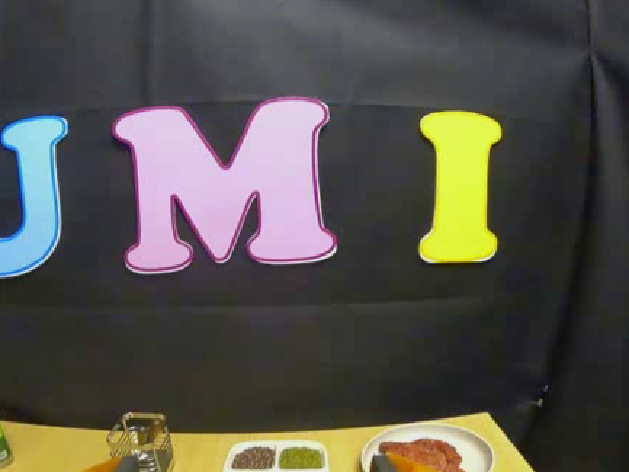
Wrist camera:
pixel (358,237) / pixel (426,359) distance (centimetres): 30
pixel (583,279) / pixel (423,124) distance (centimetres): 50
pixel (236,373) / pixel (583,225) distance (centimetres): 78
pixel (236,373) camera distance (centimetres): 82
measured depth of pixel (445,175) (centimetres): 84
depth to pixel (423,124) (centimetres): 83
pixel (583,279) distance from lens (centimetres): 89
